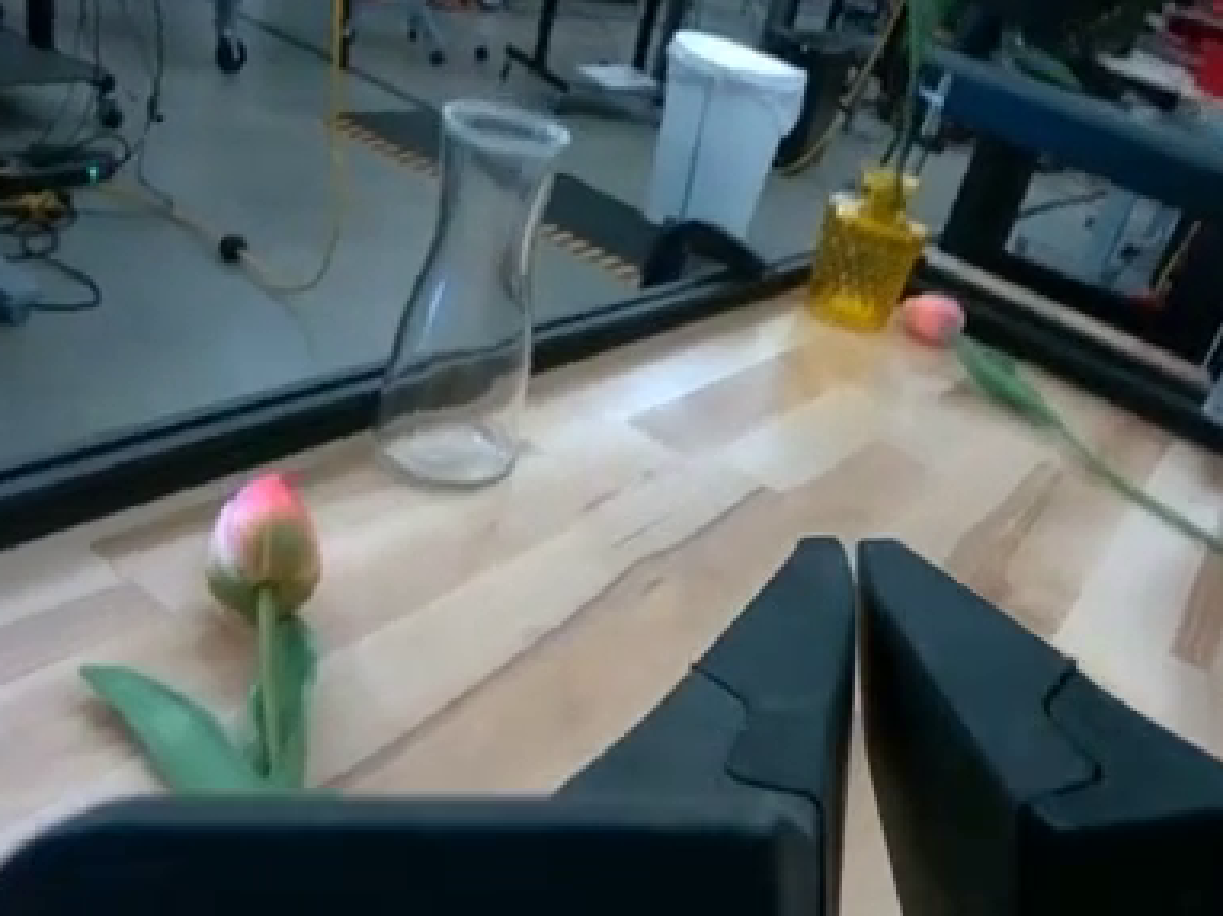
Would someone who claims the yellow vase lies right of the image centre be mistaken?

No

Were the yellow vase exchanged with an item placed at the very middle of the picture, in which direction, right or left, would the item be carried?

Right

